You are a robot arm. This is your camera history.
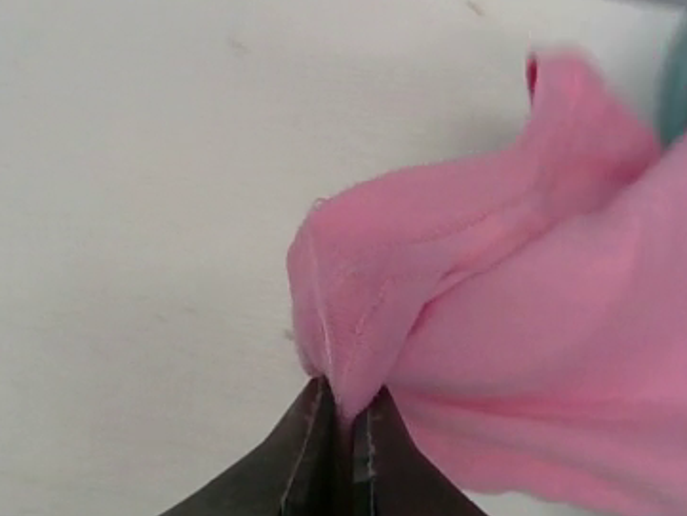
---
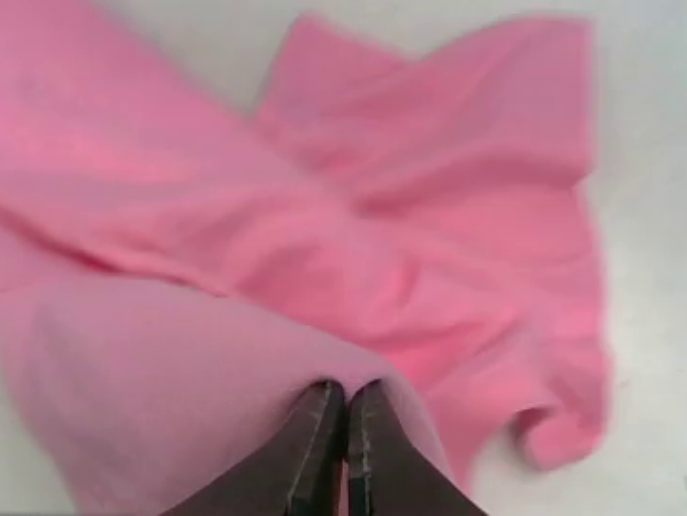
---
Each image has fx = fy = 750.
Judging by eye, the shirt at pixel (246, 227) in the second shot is 35.2 centimeters from the camera.
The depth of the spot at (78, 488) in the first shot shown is 38.5 centimeters.
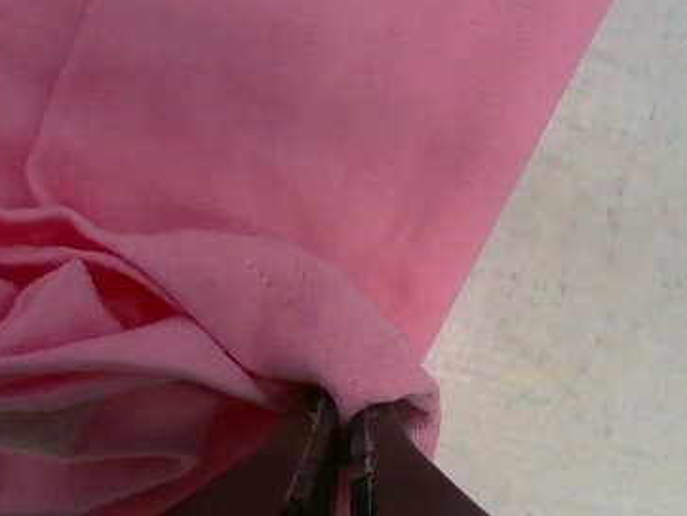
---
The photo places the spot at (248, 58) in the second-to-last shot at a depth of 42.6 centimeters.
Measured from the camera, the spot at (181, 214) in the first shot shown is 40.3 centimeters away.
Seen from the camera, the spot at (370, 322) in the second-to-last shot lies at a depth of 37.3 centimeters.
